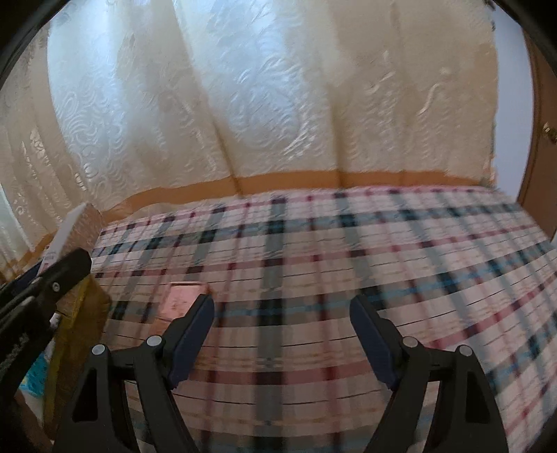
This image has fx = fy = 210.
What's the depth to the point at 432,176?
About 10.7 inches

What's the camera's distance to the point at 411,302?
About 5.9 inches

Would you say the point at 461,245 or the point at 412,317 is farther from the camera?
The point at 461,245

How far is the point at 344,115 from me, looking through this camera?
About 9.1 inches

